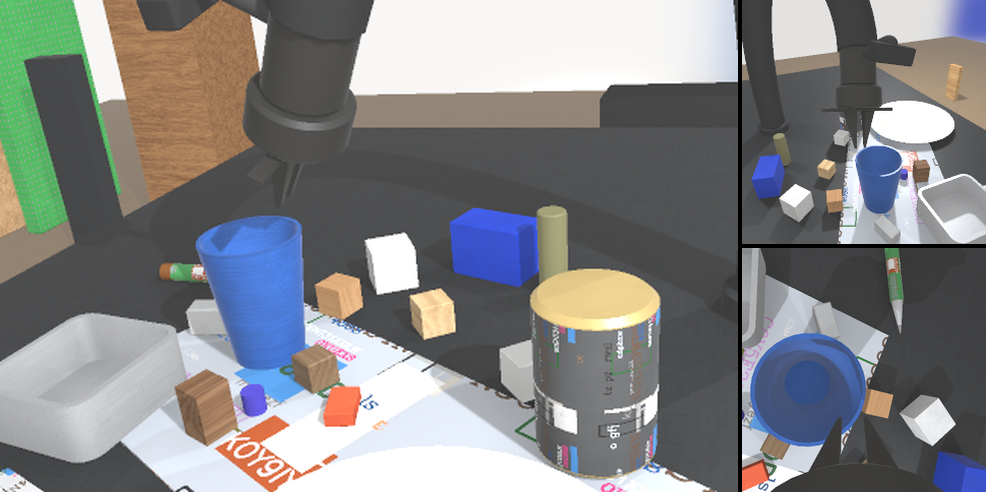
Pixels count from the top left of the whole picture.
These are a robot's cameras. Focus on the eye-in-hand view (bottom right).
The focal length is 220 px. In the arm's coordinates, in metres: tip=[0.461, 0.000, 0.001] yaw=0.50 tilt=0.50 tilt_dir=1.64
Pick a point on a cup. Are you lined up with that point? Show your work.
Cup: at (807, 388)
Going straight down, the gripper lands at: (837, 404)
Gap right in the picture ≈ -0.027 m
Gap up in the picture ≈ 0.013 m
Picture right, in the arm's axes = (cos(yaw), sin(yaw)) = (cos(0.50), sin(0.50)) = (0.878, 0.479)
Picture up, in the arm's axes = (-sin(yaw), cos(yaw)) = (-0.479, 0.878)
Move = gap right × picture right + gap up × picture up = -0.027 × (0.878, 0.479) + 0.013 × (-0.479, 0.878) = (-0.030, -0.002) m
Goal = tip + move = (0.461, 0.000) + (-0.030, -0.002) = (0.431, -0.002) m
Length of the move = √((-0.030)² + (-0.002)²) = 0.030 m
Lined up (within 0.02 m)? 0.030 ≥ 0.02, so no
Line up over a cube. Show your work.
Cube: at (877, 403)
Going straight down, the gripper lands at: (837, 404)
Gap right in the picture ≈ 0.052 m
Gap up in the picture ≈ -0.005 m
Picture right, in the arm's axes = (cos(yaw), sin(yaw)) = (cos(0.50), sin(0.50)) = (0.878, 0.479)
Picture up, in the arm's axes = (-sin(yaw), cos(yaw)) = (-0.479, 0.878)
Move = gap right × picture right + gap up × picture up = 0.052 × (0.878, 0.479) + (-0.005) × (-0.479, 0.878) = (0.048, 0.021) m
Goal = tip + move = (0.461, 0.000) + (0.048, 0.021) = (0.509, 0.021) m
Length of the move = √(0.048² + 0.021²) = 0.052 m
Lined up before moving (within 0.02 m)? 0.052 ≥ 0.02, so no
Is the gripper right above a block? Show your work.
Block: at (825, 320)
Going straight down, the gripper lands at: (837, 404)
Gap right in the picture ≈ -0.006 m
Gap up in the picture ≈ 0.091 m
Picture right, in the arm's axes = (cos(yaw), sin(yaw)) = (cos(0.50), sin(0.50)) = (0.878, 0.479)
Picture up, in the arm's axes = (-sin(yaw), cos(yaw)) = (-0.479, 0.878)
Move = gap right × picture right + gap up × picture up = -0.006 × (0.878, 0.479) + 0.091 × (-0.479, 0.878) = (-0.049, 0.077) m
Goal = tip + move = (0.461, 0.000) + (-0.049, 0.077) = (0.412, 0.077) m
Length of the move = √((-0.049)² + 0.077²) = 0.091 m
Lined up (within 0.02 m)? 0.091 ≥ 0.02, so no
